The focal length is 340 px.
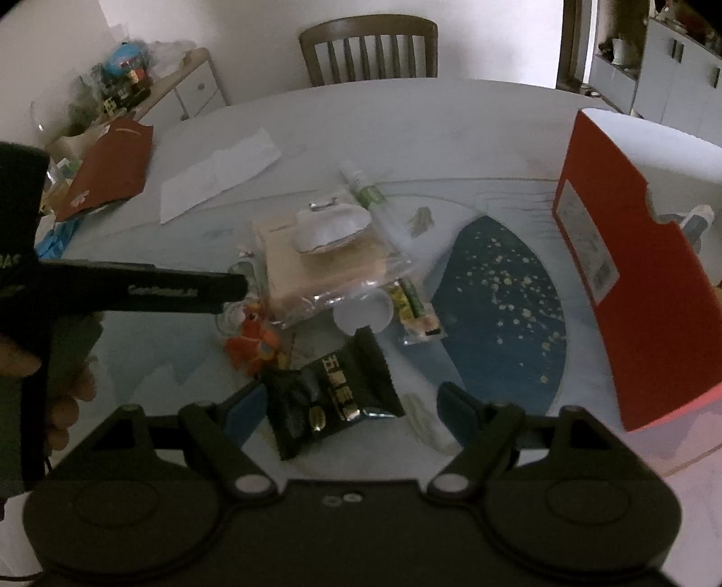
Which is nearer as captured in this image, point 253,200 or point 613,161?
point 613,161

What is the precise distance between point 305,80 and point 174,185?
0.919 m

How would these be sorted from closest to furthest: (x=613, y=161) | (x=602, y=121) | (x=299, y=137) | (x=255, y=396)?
(x=255, y=396) → (x=613, y=161) → (x=602, y=121) → (x=299, y=137)

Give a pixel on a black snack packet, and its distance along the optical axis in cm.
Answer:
(334,393), 18.2 cm

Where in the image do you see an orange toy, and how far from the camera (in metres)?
(253, 342), 0.212 metres

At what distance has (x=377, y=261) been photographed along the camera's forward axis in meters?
0.217

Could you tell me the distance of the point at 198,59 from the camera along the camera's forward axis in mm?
828

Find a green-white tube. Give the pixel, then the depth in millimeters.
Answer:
(365, 190), 284 millimeters

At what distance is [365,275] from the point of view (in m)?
0.217

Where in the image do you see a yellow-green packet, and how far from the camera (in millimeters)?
(413,307), 215 millimeters

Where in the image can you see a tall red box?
(632, 270)

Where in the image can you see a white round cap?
(363, 313)

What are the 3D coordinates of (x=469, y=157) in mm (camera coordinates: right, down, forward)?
(124, -162, 321)

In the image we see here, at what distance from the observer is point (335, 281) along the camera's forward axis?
213mm

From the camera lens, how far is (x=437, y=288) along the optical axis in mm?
241

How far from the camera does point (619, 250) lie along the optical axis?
167 millimetres

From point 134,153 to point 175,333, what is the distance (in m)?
0.405

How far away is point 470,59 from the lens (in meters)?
0.909

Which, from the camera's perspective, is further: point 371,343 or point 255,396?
point 371,343

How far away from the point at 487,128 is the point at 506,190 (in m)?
0.129

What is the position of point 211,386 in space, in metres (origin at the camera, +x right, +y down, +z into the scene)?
(-0.104, 0.056, 0.225)

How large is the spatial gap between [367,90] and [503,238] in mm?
357

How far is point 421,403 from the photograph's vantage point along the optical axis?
0.652 ft
